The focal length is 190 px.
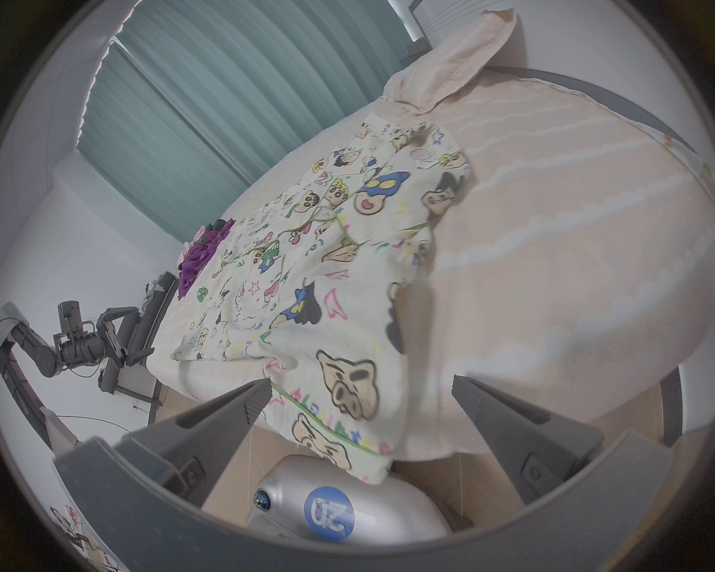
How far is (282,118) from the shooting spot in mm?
1123

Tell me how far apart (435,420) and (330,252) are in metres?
0.16

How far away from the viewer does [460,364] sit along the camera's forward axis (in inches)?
3.90

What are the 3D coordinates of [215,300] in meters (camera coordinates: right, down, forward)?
(-0.308, 0.029, 0.359)

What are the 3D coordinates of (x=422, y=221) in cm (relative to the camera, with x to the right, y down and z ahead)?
(5.6, -5.6, 15.5)

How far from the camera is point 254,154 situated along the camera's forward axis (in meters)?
1.33

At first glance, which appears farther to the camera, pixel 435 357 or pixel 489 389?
pixel 435 357

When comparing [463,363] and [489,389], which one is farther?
[463,363]

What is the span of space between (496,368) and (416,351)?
0.05m

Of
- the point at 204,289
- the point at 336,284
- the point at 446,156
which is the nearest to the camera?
the point at 336,284

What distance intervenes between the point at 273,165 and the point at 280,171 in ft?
2.71

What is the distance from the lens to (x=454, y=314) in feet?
0.38

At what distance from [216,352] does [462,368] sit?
1.032ft

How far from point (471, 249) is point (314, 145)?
940 millimetres

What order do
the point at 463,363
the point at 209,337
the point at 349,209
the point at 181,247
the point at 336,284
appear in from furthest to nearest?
1. the point at 181,247
2. the point at 209,337
3. the point at 349,209
4. the point at 336,284
5. the point at 463,363

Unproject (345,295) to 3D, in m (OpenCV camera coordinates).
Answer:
(-0.008, 0.006, 0.128)

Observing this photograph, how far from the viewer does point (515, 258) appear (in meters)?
0.11

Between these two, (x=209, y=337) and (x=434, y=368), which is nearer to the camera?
(x=434, y=368)

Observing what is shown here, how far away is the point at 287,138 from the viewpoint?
4.117 ft

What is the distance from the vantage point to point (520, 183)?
0.13 metres

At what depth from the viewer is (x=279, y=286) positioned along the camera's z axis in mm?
211

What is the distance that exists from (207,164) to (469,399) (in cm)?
225.6

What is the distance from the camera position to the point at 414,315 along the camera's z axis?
12.9cm
